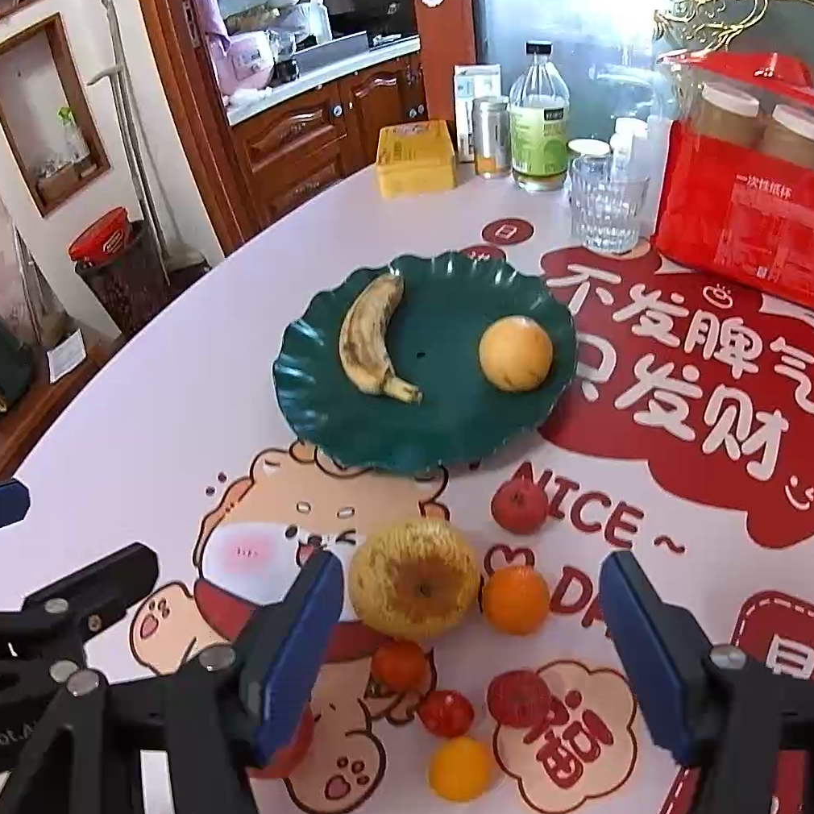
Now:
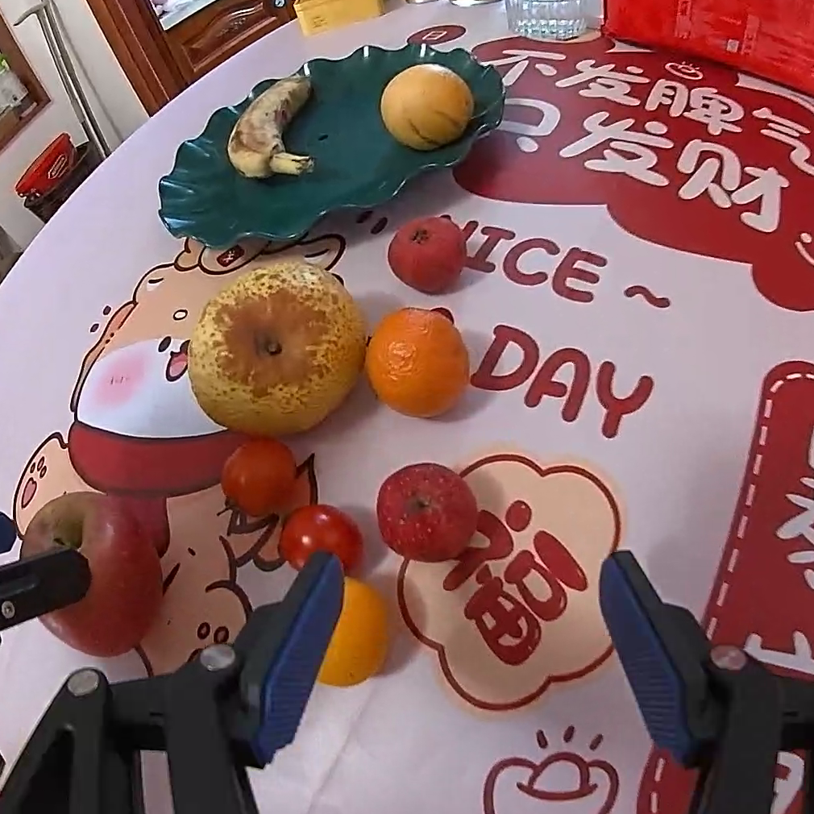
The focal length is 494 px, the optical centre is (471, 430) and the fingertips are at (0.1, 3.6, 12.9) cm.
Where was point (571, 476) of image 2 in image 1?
[609, 675]
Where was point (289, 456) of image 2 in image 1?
[421, 653]
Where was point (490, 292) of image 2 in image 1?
[560, 536]
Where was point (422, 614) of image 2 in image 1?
[508, 757]
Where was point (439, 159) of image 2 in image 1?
[527, 415]
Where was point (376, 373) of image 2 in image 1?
[492, 610]
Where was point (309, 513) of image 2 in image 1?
[441, 696]
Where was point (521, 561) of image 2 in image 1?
[573, 727]
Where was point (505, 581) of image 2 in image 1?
[563, 739]
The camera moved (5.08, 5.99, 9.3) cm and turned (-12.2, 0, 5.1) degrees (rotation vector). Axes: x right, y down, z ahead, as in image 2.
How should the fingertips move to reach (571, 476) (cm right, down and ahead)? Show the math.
Same point in image 1: (609, 675)
Lens distortion: too large to triangulate
Depth ≈ 17.9 cm
Right of the camera = (x − centre x) × depth / focal length = (571 − 471) × 17.9 / 494 = 3.6 cm
Down from the camera = (y − centre y) × depth / focal length = (476 − 430) × 17.9 / 494 = 1.7 cm
From the fingertips = (right, down, depth) − fingertips = (3.6, 1.7, 17.9) − (0.1, 3.6, 12.9) = (3.5, -1.9, 5.0) cm
Is that point where the fingertips would close? no
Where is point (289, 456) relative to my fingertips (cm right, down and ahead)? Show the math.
Same point in image 1: (421, 653)
Lens distortion: large, but it has little effect on this depth
Corrected for the turn = (421, 653) rotated by (12.2, 0, -5.1) degrees = (439, 539)
Parallax in x = 439 − 289 = 150 px
Pixels from centre = 439 − 471 = -32 px
Depth = (focal length × move right − pixels from centre × move ahead) / parallax = (494 × 5.08 − (-32) × 9.3) / 150 = (2509.52 − (-297.6)) / 150 = 2807.12 / 150 = 18.7 cm
Right of the camera ≈ -7.2 cm
Down from the camera ≈ 1.1 cm
From the fingertips = (right, down, depth) − fingertips = (-7.2, 1.1, 18.7) − (0.1, 3.6, 12.9) = (-7.3, -2.5, 5.8) cm
Is that point where the fingertips would close? no
